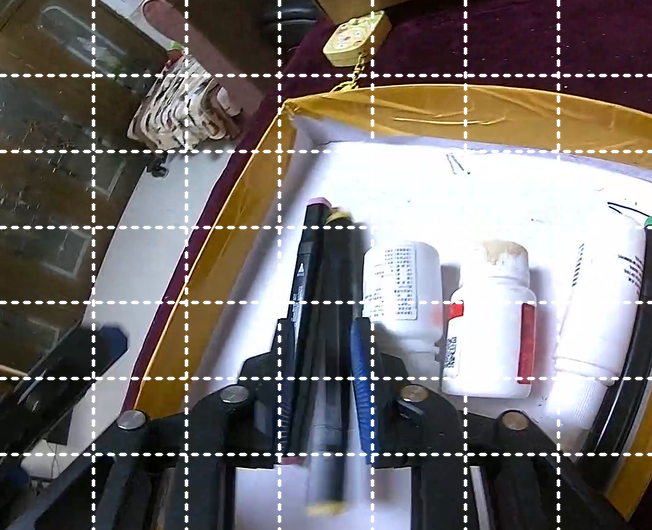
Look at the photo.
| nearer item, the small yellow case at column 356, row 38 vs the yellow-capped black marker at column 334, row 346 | the yellow-capped black marker |
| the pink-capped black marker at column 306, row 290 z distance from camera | 0.166 m |
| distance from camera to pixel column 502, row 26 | 0.172 m |
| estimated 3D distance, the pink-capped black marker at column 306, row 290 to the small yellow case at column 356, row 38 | 0.204 m |
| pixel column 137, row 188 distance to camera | 2.488 m |
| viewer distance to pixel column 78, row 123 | 2.017 m |
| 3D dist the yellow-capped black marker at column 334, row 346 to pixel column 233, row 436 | 0.081 m |
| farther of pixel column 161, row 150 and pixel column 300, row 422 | pixel column 161, row 150 |
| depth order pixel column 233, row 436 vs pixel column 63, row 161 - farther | pixel column 63, row 161 |
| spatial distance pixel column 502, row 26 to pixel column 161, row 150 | 2.454 m |
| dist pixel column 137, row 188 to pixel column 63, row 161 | 0.708 m |
